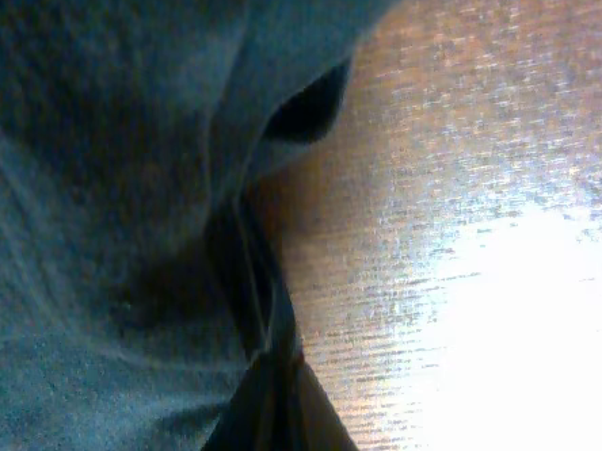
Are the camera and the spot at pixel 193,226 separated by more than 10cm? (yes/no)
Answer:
no
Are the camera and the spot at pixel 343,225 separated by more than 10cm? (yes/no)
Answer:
no
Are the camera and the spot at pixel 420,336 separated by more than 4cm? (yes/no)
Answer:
yes
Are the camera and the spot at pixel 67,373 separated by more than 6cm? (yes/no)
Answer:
yes
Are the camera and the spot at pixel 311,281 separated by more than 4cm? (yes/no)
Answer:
yes
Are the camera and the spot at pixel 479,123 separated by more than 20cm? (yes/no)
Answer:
no
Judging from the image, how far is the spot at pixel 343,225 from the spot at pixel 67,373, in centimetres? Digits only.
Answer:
7.5
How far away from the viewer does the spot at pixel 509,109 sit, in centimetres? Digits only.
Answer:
7.8
